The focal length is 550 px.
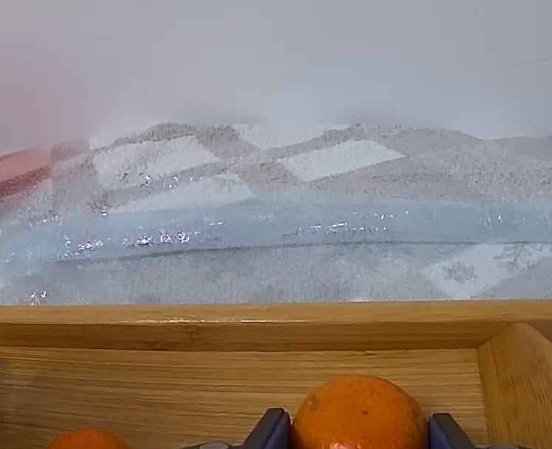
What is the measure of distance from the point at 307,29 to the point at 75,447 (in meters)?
0.397

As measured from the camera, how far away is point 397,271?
267mm

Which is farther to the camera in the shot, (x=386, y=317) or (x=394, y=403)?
(x=386, y=317)

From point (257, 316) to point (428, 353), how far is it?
0.224 feet

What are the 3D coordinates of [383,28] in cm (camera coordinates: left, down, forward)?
(-8.6, -17.0, 44.6)

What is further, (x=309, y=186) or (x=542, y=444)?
(x=309, y=186)

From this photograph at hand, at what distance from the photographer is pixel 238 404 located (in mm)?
196

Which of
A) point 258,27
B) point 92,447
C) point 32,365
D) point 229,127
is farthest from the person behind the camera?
point 229,127

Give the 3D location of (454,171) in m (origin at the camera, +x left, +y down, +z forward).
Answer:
(-0.122, -0.038, 0.366)

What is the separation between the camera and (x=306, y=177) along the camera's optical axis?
14.90 inches

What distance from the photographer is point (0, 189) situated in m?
0.444

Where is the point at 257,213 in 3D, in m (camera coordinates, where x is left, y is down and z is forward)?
(0.011, -0.006, 0.315)

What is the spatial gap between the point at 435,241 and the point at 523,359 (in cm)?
11.6

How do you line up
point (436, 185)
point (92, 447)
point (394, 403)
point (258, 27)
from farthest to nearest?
point (258, 27), point (436, 185), point (92, 447), point (394, 403)

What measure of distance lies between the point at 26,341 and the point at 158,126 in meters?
0.313

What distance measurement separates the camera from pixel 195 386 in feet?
0.678

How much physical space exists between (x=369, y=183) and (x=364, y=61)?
0.514ft

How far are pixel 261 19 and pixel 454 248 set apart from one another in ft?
0.951

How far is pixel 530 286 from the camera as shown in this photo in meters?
0.245

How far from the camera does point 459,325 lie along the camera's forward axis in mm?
196

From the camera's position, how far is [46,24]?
0.504 m

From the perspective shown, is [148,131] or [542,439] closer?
[542,439]

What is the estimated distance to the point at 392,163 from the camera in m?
0.390
